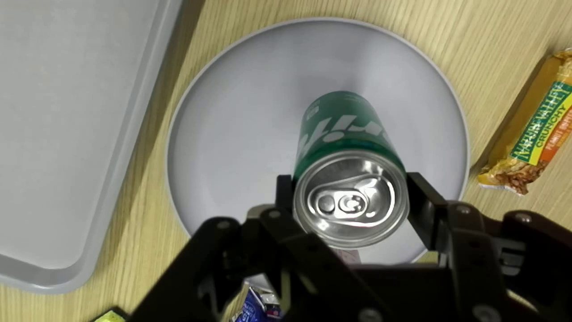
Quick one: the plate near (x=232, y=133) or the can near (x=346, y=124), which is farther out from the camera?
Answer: the plate
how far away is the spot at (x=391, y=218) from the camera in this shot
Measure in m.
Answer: 0.151 m
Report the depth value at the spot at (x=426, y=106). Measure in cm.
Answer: 27.4 cm
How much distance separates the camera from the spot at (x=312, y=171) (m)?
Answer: 0.148 m
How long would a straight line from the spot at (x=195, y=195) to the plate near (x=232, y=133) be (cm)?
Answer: 6.9 cm
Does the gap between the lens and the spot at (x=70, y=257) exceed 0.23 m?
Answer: yes
